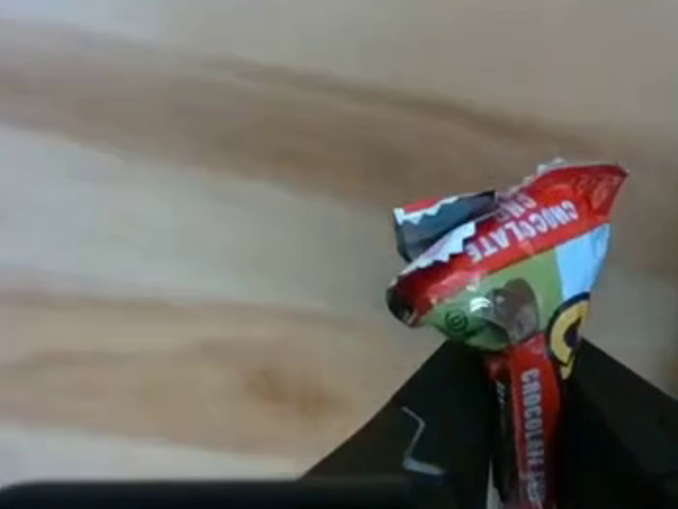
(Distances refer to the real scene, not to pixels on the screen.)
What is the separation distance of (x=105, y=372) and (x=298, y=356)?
0.135 feet

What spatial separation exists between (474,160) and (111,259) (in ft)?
0.23

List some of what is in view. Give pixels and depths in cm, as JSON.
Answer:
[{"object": "green-and-red bar", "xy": [508, 271], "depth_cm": 7.6}]

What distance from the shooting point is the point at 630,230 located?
101 mm

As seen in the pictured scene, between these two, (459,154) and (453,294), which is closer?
(453,294)

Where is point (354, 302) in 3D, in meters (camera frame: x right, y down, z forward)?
(0.003, 0.009, 0.119)

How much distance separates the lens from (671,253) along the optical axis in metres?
0.10

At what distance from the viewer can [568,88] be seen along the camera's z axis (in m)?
0.09

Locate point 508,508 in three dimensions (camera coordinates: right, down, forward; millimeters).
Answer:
(24, 36, 87)

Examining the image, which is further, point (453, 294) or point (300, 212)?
point (300, 212)

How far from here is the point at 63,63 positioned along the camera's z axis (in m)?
0.10

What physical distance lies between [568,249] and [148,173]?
71 millimetres

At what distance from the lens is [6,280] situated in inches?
5.16

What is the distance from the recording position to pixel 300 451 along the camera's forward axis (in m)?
0.14

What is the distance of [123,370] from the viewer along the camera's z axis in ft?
0.46

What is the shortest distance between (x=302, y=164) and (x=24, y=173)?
48 mm

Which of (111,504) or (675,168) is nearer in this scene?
(111,504)

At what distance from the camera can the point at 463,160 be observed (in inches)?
3.93
